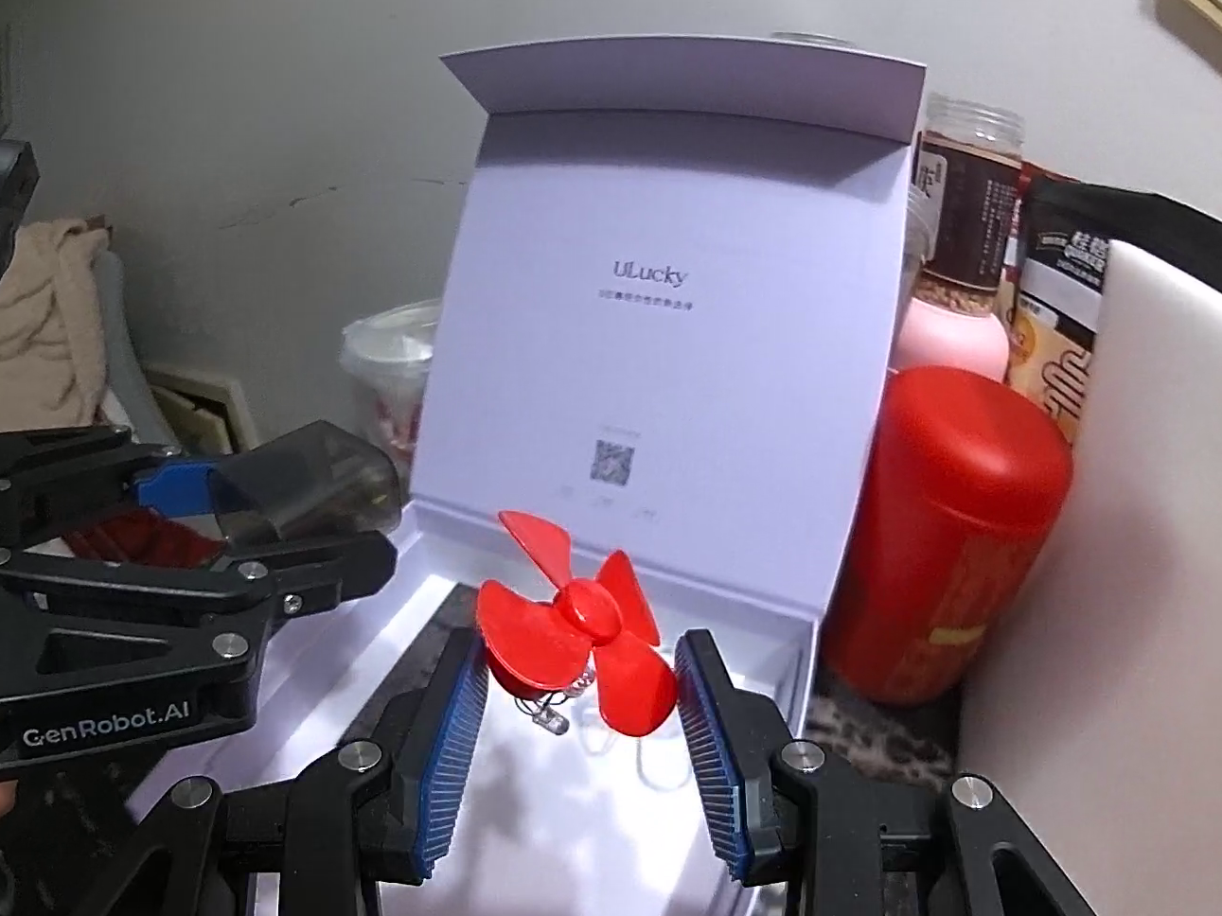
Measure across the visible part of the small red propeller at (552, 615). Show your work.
Physical span ≈ 3.8 cm
Opposite edges: (480, 590), (655, 651)
Span in the image = √((655 - 480)² + (651 - 590)²) = 185 px
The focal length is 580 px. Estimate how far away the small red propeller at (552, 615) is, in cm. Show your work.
Depth = focal length × physical span / span in the image = 580 × 3.8 / 185 = 11.9 cm
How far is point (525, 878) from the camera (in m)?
0.20
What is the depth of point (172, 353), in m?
0.83
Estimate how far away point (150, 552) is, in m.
0.69
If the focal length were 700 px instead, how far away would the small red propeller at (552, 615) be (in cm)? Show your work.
Depth = focal length × physical span / span in the image = 700 × 3.8 / 185 = 14.4 cm
